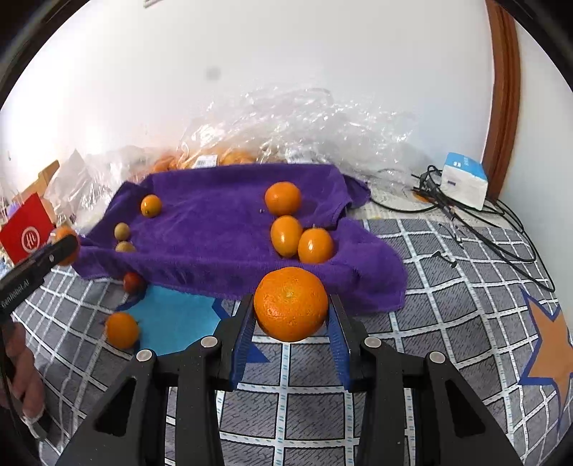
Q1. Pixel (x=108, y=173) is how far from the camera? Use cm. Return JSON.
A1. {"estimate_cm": 33}

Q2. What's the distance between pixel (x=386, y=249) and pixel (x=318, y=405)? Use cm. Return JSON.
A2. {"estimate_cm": 13}

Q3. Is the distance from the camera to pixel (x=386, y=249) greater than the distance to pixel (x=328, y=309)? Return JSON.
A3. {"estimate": true}

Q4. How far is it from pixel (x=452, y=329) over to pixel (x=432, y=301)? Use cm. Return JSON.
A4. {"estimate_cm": 3}

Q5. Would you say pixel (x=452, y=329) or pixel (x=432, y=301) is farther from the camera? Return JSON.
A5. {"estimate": "pixel (x=432, y=301)"}

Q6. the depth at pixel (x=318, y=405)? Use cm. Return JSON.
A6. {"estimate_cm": 11}

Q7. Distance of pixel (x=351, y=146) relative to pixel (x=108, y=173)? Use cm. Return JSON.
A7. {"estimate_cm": 49}

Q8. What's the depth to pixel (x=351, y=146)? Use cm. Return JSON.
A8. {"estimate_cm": 35}

